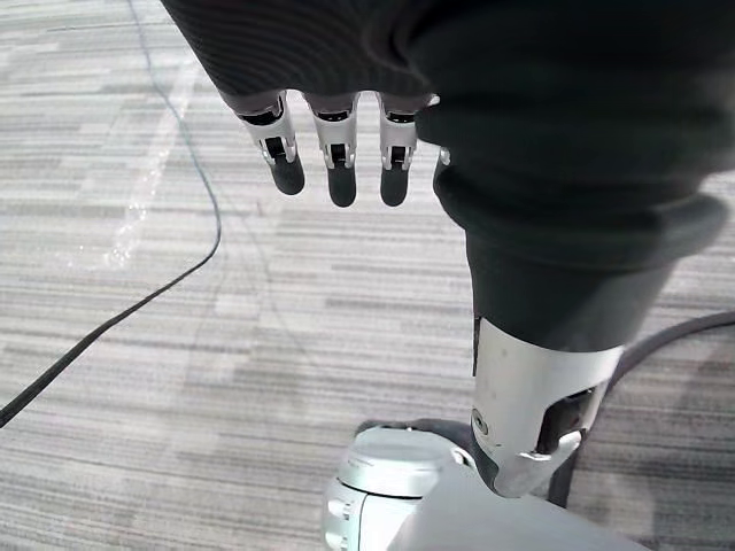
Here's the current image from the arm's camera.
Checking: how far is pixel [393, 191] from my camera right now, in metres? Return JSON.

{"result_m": 0.213}

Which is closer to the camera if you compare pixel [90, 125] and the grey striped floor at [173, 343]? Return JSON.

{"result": "grey striped floor at [173, 343]"}

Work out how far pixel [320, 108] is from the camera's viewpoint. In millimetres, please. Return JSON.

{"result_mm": 134}

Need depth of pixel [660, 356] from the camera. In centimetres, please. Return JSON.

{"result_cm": 59.2}

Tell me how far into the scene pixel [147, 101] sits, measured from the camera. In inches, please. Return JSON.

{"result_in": 34.3}

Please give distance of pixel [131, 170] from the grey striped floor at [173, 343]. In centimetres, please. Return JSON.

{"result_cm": 44.4}

